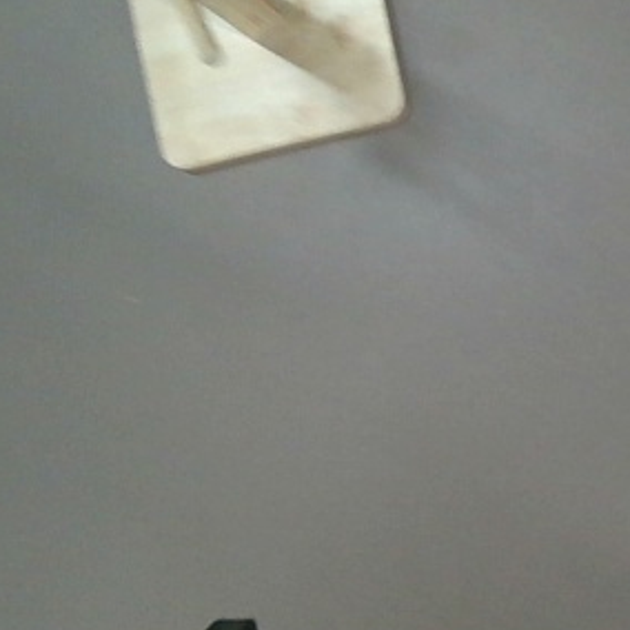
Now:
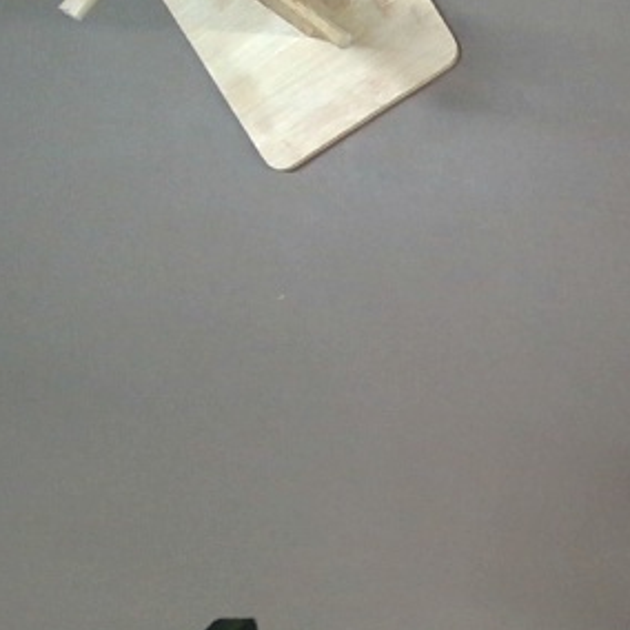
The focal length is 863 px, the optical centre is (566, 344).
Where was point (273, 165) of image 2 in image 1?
[170, 160]
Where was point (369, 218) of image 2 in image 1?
[251, 251]
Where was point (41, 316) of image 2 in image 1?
out of view
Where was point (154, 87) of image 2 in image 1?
[79, 37]
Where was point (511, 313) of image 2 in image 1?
[366, 405]
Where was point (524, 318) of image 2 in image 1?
[378, 415]
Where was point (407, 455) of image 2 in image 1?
[204, 518]
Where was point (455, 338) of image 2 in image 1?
[298, 410]
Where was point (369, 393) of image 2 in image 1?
[187, 437]
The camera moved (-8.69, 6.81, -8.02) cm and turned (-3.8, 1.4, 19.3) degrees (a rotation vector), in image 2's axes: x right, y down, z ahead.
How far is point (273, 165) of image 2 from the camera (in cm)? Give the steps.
Same point in image 1: (170, 160)
Lens distortion: small
Corrected for the turn = (170, 160) rotated by (3.8, -1.4, -19.3) degrees = (91, 247)
Disparity in x = 91 − 273 = -182 px
Pixels from centre = 91 − 566 = -475 px
Depth = (focal length × move right − pixels from centre × move ahead) / disparity = (863 × (-8.69) − (-475) × (-8.02)) / (-182) = (-7499.47 − 3809.5) / (-182) = -11308.97 / (-182) = 62.1 cm
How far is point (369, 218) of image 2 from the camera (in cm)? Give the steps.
Same point in image 1: (251, 251)
Lens distortion: small
Corrected for the turn = (251, 251) rotated by (3.8, -1.4, -19.3) degrees = (203, 308)
Disparity in x = 203 − 369 = -166 px
Pixels from centre = 203 − 566 = -363 px
Depth = (focal length × move right − pixels from centre × move ahead) / disparity = (863 × (-8.69) − (-363) × (-8.02)) / (-166) = (-7499.47 − 2911.26) / (-166) = -10410.73 / (-166) = 62.7 cm
